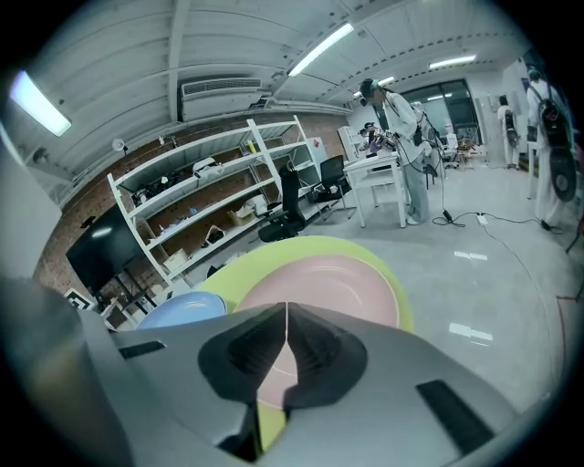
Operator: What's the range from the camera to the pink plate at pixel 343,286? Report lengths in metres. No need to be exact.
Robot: 0.2
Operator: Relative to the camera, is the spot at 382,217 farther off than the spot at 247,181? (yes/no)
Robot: no
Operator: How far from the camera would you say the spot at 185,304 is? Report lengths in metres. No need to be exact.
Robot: 0.3
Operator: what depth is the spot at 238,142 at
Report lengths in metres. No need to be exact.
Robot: 2.0
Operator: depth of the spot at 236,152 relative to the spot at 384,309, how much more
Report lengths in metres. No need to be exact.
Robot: 2.0
